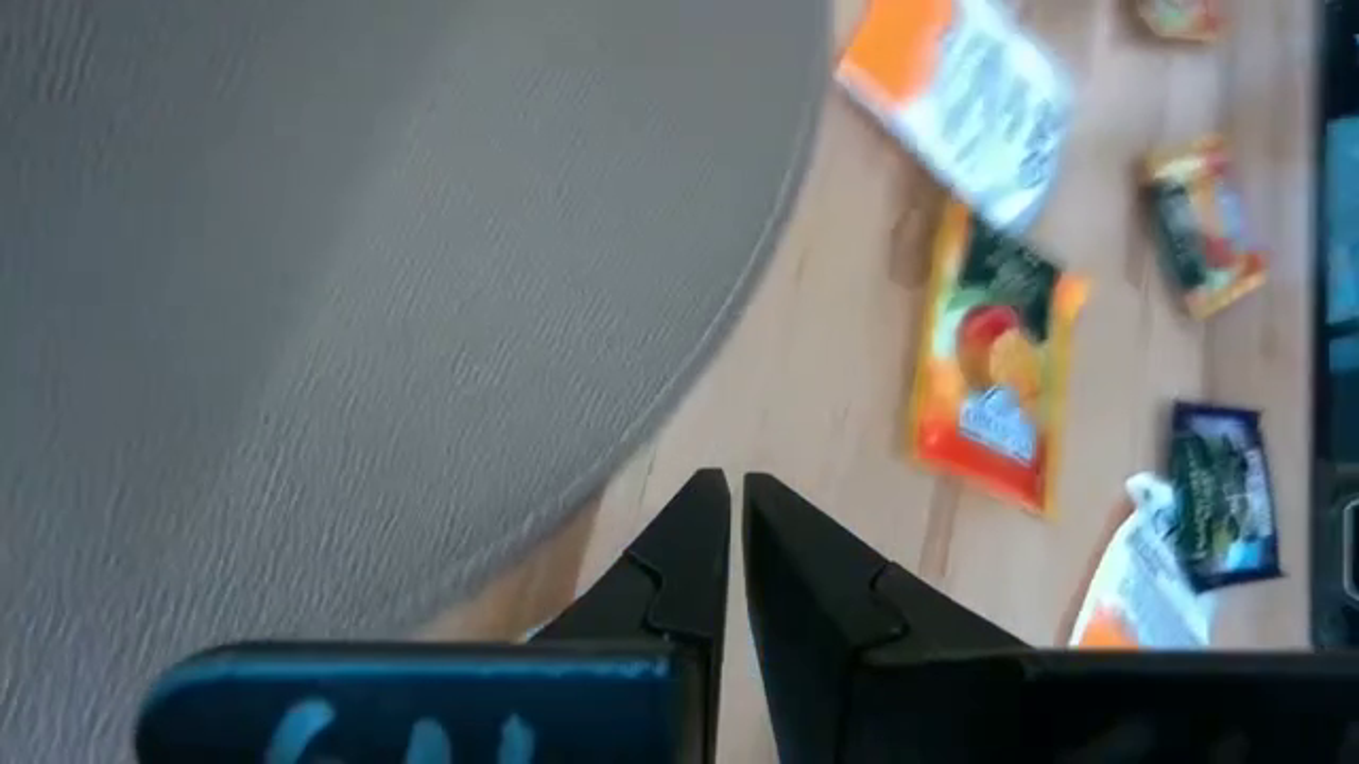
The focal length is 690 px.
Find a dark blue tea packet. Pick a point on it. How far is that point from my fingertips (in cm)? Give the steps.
Where the fingertips would meet: at (748, 508), depth ~ 11.0 cm
Dark blue tea packet: at (1224, 531), depth ~ 24.1 cm
Forward = object depth - fingertip depth = 24.1 - 11.0 = 13.1 cm
Right of the fingertips ~ 18.1 cm
Down from the fingertips ~ 3.2 cm
Distance = sqrt(forward**2 + right**2 + down**2) = sqrt(13.1**2 + 18.1**2 + 3.2**2) = 22.6 cm
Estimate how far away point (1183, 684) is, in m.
0.04
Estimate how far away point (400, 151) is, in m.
0.12
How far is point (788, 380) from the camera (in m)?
0.15
